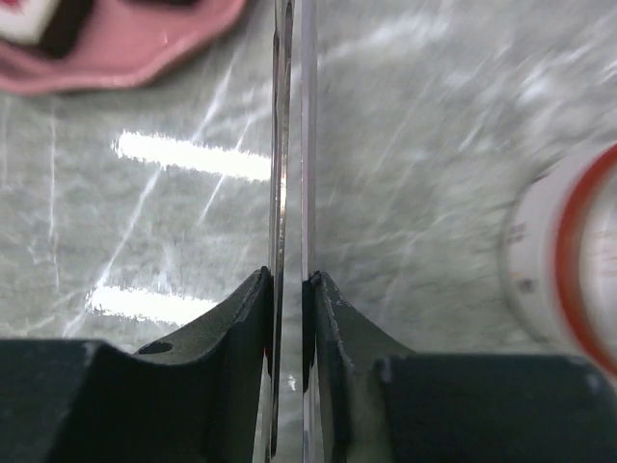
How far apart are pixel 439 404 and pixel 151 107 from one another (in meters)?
0.196

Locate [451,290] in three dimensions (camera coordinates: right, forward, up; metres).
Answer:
(0.077, 0.200, -0.030)

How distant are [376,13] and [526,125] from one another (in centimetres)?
10.0

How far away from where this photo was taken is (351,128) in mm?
195

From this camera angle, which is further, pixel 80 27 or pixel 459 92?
pixel 459 92

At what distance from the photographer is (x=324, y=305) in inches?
4.19

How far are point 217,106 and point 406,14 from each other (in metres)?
0.110

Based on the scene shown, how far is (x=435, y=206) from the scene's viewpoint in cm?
19.8

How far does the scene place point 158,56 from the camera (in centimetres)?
16.6

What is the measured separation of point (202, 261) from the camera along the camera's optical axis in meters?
0.191

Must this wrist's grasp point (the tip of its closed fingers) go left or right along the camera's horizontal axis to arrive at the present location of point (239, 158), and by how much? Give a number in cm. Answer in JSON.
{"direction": "left", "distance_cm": 2.8}

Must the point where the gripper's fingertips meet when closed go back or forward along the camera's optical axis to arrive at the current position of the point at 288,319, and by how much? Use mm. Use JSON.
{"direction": "forward", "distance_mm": 44}

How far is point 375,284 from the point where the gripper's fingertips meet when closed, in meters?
0.064

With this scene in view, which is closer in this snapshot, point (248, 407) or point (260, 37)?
point (248, 407)

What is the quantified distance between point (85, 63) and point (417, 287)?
0.197m

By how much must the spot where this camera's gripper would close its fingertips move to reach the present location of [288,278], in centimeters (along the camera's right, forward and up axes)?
(-0.4, 4.4, -0.5)

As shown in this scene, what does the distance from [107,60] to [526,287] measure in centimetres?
22.6

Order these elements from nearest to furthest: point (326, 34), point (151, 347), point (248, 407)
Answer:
point (151, 347)
point (248, 407)
point (326, 34)

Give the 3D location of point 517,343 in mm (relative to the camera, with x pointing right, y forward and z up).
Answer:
(114, 202, -59)

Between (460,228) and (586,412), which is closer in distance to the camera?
(586,412)

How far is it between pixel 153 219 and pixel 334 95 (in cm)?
11.1

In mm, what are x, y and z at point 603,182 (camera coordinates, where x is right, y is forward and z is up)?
(119, 149, 20)

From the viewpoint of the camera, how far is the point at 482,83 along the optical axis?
0.652 feet

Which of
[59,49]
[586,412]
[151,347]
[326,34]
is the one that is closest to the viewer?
[586,412]

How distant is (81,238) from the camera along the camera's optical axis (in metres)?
0.186

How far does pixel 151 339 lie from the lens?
190 millimetres

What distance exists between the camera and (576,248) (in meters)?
0.148
